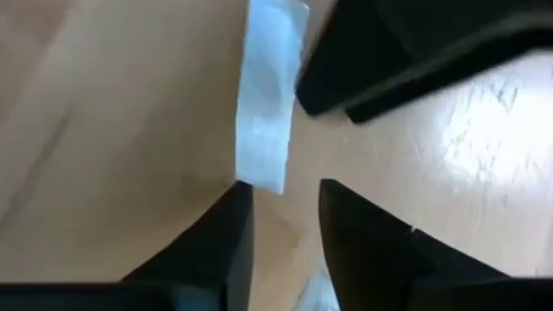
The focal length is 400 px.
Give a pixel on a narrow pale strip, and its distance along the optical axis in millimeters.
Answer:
[269,88], 117 millimeters

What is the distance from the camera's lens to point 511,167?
0.18 meters

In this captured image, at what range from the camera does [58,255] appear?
3.59 inches

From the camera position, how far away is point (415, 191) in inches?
5.94

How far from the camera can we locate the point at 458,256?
2.71 inches

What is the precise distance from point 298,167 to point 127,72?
0.188 feet

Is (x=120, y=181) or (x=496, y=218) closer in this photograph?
(x=120, y=181)

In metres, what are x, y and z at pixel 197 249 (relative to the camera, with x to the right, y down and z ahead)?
(-0.014, 0.016, 0.068)

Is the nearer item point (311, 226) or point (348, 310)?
point (348, 310)

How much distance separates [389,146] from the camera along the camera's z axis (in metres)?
0.14

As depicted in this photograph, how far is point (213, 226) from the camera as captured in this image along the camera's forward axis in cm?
7.7

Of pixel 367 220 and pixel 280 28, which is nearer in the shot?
pixel 367 220

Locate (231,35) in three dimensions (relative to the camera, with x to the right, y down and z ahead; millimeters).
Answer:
(-13, -34, 112)

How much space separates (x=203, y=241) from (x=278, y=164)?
2.08 inches

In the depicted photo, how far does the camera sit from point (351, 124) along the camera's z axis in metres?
0.14

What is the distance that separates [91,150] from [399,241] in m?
0.07

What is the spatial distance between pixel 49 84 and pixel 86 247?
0.130 ft

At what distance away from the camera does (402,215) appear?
0.15m
